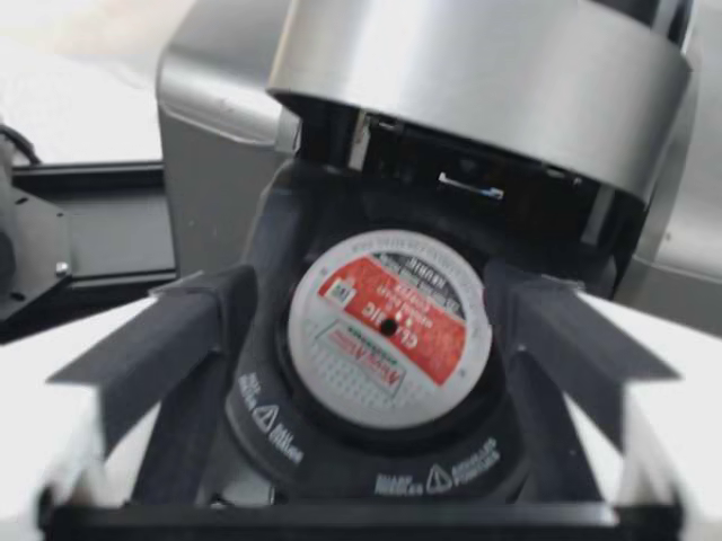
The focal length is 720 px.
* **the surface at (270,33) depth (from camera):** 10.1 inches.
* **the surface at (164,336) ↔ the capsule seen at (389,327) distance:** 4.0 inches.
* **far object the surface at (174,325) vs the surface at (311,241):** The surface at (311,241).
* **line length the surface at (393,486) to the surface at (270,33):** 6.5 inches.
